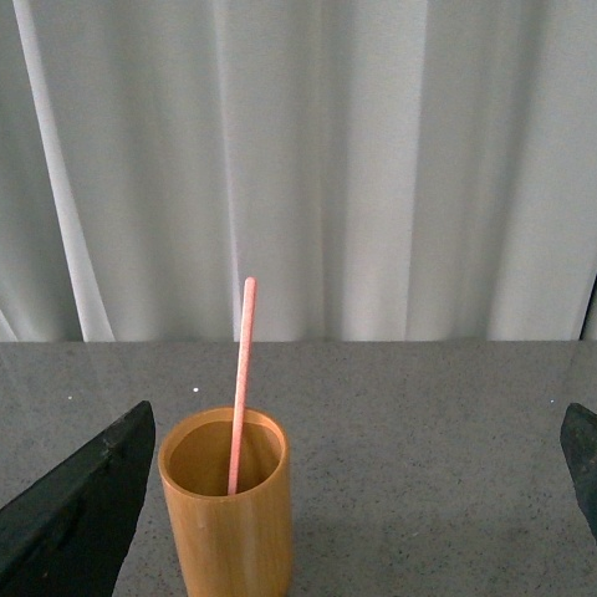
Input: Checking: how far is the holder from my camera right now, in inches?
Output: Looks like 10.8 in.
